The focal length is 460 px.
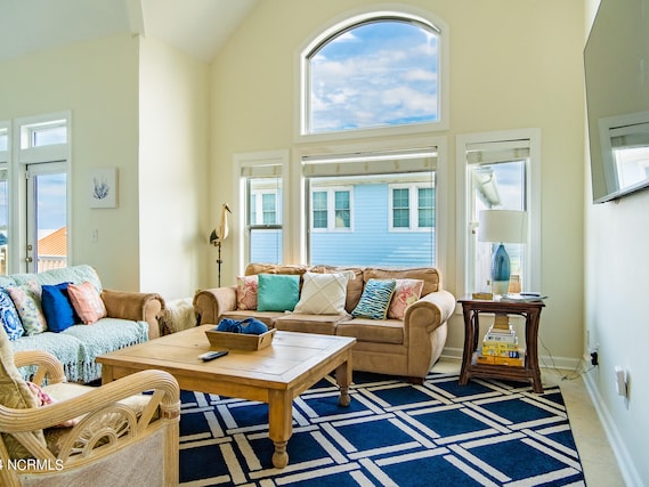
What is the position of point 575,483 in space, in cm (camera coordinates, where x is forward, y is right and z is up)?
(208, 113, -108)

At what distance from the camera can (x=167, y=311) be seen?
13.8 feet

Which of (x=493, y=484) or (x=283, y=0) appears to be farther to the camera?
(x=283, y=0)

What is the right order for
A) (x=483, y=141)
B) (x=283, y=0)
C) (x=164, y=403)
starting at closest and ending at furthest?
(x=164, y=403), (x=483, y=141), (x=283, y=0)

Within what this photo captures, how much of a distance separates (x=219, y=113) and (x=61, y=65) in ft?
5.49

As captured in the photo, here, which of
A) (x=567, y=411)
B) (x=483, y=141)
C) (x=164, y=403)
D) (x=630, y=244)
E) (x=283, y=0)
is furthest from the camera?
(x=283, y=0)

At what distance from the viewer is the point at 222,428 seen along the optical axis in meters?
2.69

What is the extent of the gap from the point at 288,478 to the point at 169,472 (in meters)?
0.57

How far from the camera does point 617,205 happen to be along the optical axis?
246 centimetres

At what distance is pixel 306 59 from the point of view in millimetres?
5017

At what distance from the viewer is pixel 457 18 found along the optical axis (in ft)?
14.0

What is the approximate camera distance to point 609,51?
206cm

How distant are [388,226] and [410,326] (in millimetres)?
1430

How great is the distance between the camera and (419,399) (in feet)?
10.4

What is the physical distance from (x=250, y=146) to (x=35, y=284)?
8.37 ft

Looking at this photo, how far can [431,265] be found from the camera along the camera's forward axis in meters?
4.46

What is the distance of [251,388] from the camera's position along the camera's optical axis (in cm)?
226

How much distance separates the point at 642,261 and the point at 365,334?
6.84 ft

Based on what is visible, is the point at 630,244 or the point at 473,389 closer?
the point at 630,244

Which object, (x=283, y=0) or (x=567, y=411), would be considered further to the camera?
(x=283, y=0)

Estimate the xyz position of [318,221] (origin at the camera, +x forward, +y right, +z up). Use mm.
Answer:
(4996, -61, 234)

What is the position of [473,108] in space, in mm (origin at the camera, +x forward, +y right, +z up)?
(4221, 1366, 1229)

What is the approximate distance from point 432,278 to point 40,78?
4629 mm
